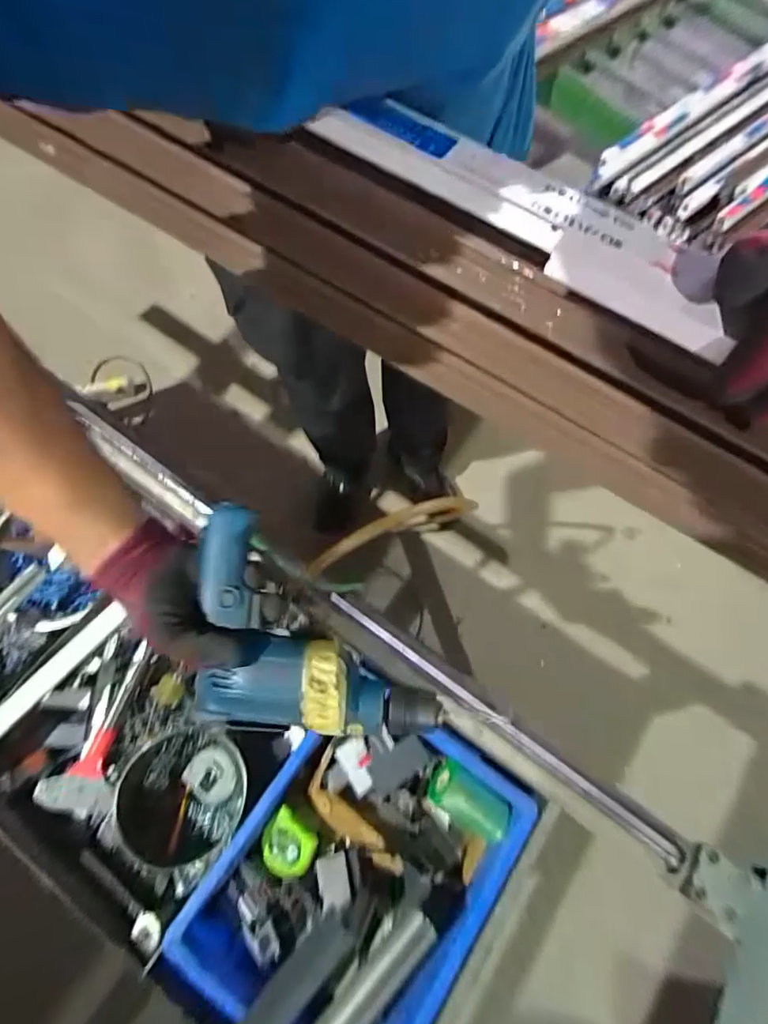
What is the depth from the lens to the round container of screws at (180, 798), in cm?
61.7
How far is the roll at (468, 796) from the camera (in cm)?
60.0
